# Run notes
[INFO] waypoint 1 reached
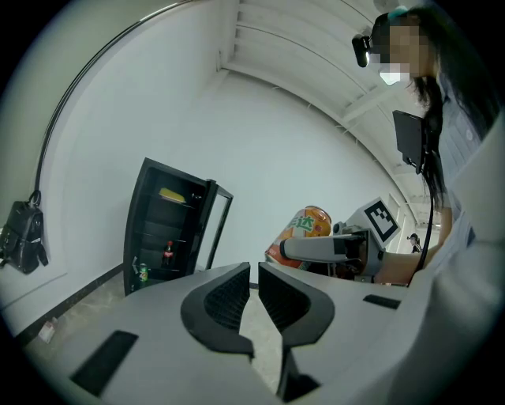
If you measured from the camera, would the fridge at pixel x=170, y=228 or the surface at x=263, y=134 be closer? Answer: fridge at pixel x=170, y=228
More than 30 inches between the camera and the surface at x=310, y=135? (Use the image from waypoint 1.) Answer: yes
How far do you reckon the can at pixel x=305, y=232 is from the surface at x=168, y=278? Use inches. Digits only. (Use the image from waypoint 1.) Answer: 42
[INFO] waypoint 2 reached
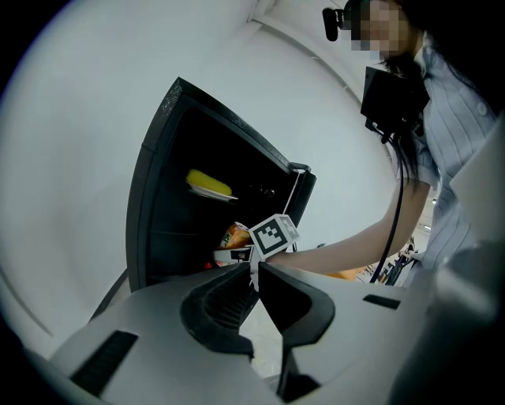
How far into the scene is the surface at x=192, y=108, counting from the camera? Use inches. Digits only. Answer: 5
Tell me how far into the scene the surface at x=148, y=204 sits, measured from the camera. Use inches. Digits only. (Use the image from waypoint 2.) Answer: 5
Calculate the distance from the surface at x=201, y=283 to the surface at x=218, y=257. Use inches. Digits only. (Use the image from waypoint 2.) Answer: 9
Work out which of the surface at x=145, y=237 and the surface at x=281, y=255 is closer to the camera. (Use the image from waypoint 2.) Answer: surface at x=145, y=237
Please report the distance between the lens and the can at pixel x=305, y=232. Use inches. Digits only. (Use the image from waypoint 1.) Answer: 6
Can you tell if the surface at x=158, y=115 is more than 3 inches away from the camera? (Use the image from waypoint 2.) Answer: yes
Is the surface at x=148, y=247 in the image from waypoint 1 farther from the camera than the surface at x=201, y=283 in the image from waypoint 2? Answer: yes
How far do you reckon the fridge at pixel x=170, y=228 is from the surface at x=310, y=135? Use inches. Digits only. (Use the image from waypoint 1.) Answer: 77
